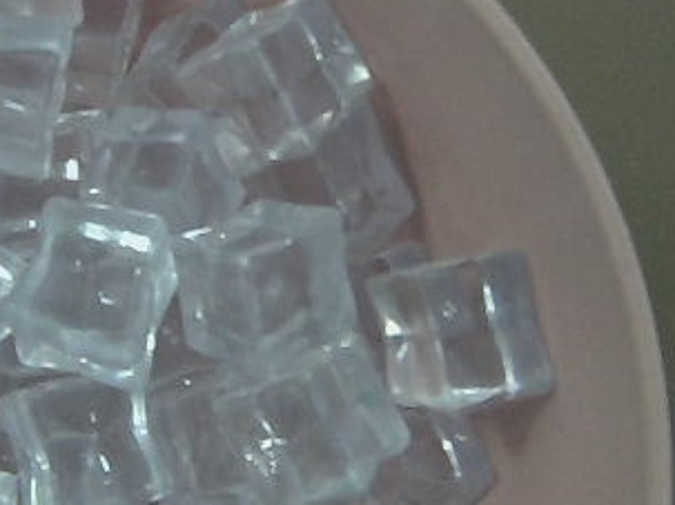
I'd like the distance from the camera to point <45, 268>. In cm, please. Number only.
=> 17.1
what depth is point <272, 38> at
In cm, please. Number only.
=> 17.4
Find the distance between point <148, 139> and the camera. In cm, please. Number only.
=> 18.0
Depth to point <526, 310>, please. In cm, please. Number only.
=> 17.8
